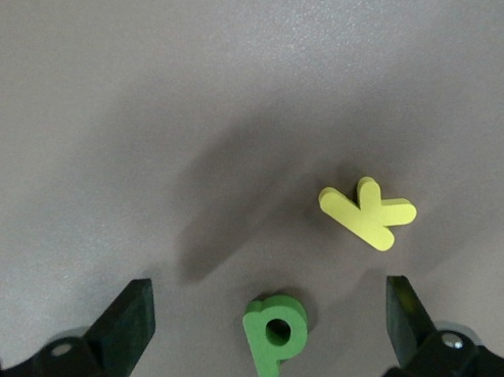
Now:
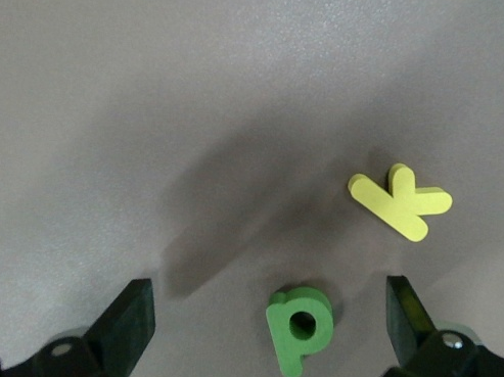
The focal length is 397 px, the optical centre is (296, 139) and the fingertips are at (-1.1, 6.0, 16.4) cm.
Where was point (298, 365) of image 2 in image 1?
[274, 369]
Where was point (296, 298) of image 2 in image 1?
[272, 306]
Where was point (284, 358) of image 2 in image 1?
[261, 363]
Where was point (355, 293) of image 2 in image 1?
[328, 300]
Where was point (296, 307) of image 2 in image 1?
[271, 315]
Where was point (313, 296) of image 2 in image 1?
[288, 304]
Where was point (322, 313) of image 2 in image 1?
[296, 320]
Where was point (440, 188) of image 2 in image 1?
[406, 199]
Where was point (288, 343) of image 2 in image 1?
[265, 349]
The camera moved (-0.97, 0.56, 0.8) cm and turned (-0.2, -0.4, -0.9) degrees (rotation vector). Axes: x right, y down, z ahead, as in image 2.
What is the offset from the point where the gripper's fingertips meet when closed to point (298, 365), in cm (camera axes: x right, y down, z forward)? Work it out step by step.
Same point in image 1: (274, 369)
Lens distortion: small
With the camera's turn undone = (274, 369) rotated by (0.2, 0.4, 0.9) degrees = (273, 367)
Shift in x = 273 - 298 = -25 px
Pixels from centre = 273 - 296 = -23 px
Depth = (focal length * move right - pixels from centre * move ahead) / shift = (397 * (-0.97) - (-23) * 0.8) / (-25) = (-385.09 - (-18.4)) / (-25) = -366.69 / (-25) = 14.7 cm
Right of the camera = (x - centre x) * depth / focal length = (298 - 296) * 14.7 / 397 = 0.1 cm
Down from the camera = (y - centre y) * depth / focal length = (365 - 139) * 14.7 / 397 = 8.4 cm
Offset = (right, down, depth) - fingertips = (0.1, 8.4, 14.7) - (-1.1, 6.0, 16.4) = (1.2, 2.4, -1.7) cm
Would the fingertips close on that exact spot? no
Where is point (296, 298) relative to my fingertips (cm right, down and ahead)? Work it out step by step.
Same point in image 1: (272, 306)
Lens distortion: small
With the camera's turn undone = (272, 306) rotated by (0.2, 0.4, 0.9) degrees = (272, 304)
Shift in x = 272 - 296 = -24 px
Pixels from centre = 272 - 296 = -24 px
Depth = (focal length * move right - pixels from centre * move ahead) / shift = (397 * (-0.97) - (-24) * 0.8) / (-24) = (-385.09 - (-19.2)) / (-24) = -365.89 / (-24) = 15.2 cm
Right of the camera = (x - centre x) * depth / focal length = (296 - 296) * 15.2 / 397 = 0.0 cm
Down from the camera = (y - centre y) * depth / focal length = (298 - 139) * 15.2 / 397 = 6.1 cm
Offset = (right, down, depth) - fingertips = (0.0, 6.1, 15.2) - (-1.1, 6.0, 16.4) = (1.1, 0.1, -1.2) cm
Would the fingertips close on that exact spot? yes
